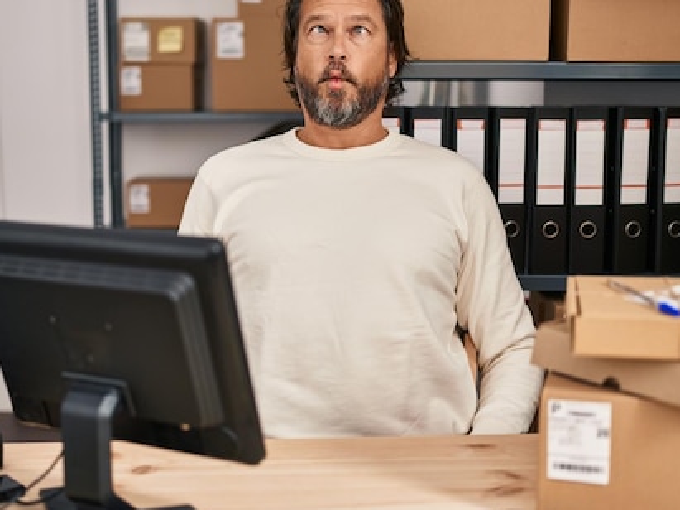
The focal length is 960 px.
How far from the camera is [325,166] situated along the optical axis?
1783 mm

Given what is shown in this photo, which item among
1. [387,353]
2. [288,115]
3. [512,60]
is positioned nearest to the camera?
[387,353]

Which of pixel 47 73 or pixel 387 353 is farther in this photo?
pixel 47 73

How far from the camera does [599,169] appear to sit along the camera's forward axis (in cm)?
211

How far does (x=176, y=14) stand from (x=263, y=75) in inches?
22.5

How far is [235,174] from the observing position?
181 centimetres

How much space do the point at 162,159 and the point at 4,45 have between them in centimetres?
73

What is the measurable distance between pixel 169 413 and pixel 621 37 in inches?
54.5

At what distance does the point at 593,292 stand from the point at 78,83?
2840 millimetres

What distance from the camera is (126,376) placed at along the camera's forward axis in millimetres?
1063

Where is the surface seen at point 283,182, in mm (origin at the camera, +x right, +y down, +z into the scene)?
(-104, -133, 1767)

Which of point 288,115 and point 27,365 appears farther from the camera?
point 288,115

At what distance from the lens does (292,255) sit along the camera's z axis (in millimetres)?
1718

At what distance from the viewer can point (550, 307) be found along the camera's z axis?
217cm

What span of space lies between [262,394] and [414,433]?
28 cm

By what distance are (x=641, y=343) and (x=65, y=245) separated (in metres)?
0.63

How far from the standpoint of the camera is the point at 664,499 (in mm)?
1057

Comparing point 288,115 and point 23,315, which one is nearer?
point 23,315

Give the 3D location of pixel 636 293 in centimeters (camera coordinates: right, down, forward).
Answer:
(35, 5, 112)

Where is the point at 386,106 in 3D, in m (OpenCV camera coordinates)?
(0.10, -0.33, 2.10)

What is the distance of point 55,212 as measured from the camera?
3.66 m

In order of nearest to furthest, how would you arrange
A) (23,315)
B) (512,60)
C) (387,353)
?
(23,315) < (387,353) < (512,60)

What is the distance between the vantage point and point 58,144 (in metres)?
3.62
